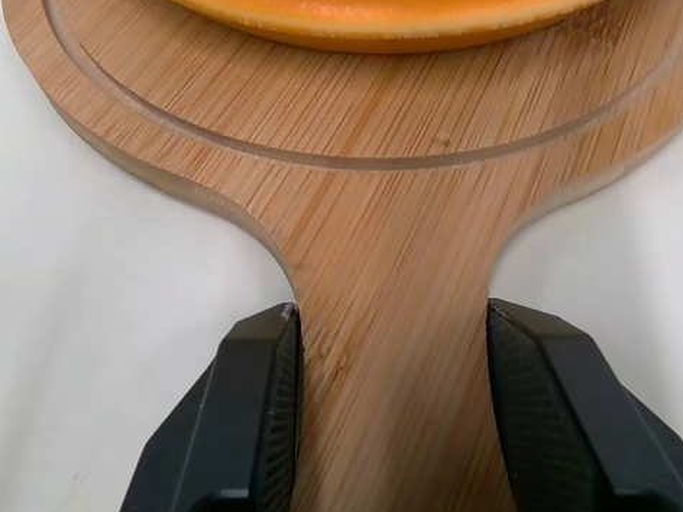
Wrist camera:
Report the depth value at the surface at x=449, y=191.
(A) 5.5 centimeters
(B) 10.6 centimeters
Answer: B
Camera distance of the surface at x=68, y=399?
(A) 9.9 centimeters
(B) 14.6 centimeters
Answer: A
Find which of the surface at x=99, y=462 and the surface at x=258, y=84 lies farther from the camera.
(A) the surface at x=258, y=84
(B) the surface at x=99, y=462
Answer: A
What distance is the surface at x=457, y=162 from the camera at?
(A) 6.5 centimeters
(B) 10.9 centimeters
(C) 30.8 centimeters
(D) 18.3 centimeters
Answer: B
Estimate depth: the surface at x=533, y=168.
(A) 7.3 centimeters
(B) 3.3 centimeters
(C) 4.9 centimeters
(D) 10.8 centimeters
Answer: D
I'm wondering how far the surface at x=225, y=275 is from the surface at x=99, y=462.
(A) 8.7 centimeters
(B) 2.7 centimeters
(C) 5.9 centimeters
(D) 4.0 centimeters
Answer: D
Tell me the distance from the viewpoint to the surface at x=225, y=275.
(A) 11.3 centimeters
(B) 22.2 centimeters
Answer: A
